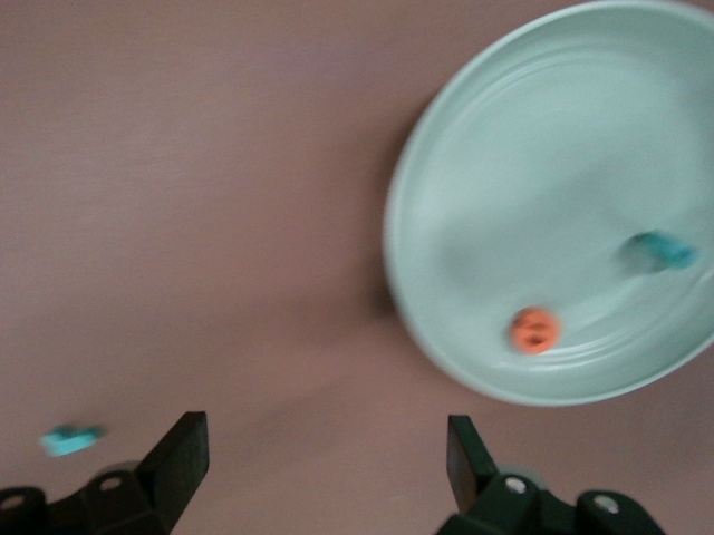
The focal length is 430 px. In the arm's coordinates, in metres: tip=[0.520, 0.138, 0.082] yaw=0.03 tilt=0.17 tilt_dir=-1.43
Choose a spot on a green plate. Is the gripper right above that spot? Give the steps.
Green plate: pixel (502, 134)
Spot straight below the gripper: (336, 329)
Offset right in the image ≈ 0.086 m
Offset up in the image ≈ 0.106 m
Image right, in the arm's axes = (cos(yaw), sin(yaw)) = (cos(0.03), sin(0.03)) = (1.000, 0.030)
Image up, in the arm's axes = (-sin(yaw), cos(yaw)) = (-0.030, 1.000)
Move = offset right × image right + offset up × image up = 0.086 × (1.000, 0.030) + 0.106 × (-0.030, 1.000) = (0.083, 0.109) m
Goal = tip + move = (0.520, 0.138) + (0.083, 0.109) = (0.603, 0.247) m
Distance to move = √(0.083² + 0.109²) = 0.137 m
Lined up (within 0.02 m)? 0.137 ≥ 0.02, so no
